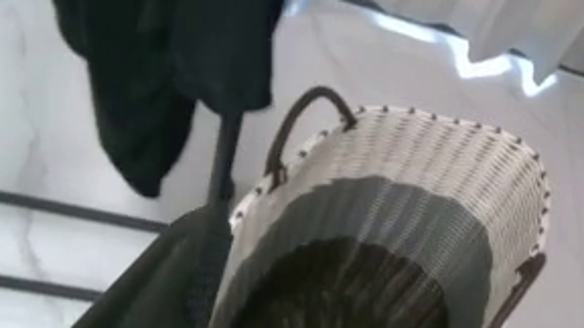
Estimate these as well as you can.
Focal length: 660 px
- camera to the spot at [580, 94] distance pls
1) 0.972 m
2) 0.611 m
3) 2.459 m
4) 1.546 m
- 4) 1.546 m
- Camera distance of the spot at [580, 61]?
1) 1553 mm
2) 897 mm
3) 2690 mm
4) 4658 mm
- 1) 1553 mm
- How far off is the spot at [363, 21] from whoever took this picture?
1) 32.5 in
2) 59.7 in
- 2) 59.7 in
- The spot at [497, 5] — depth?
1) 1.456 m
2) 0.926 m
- 1) 1.456 m
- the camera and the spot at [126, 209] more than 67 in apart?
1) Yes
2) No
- 2) No
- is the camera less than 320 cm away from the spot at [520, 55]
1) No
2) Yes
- 2) Yes
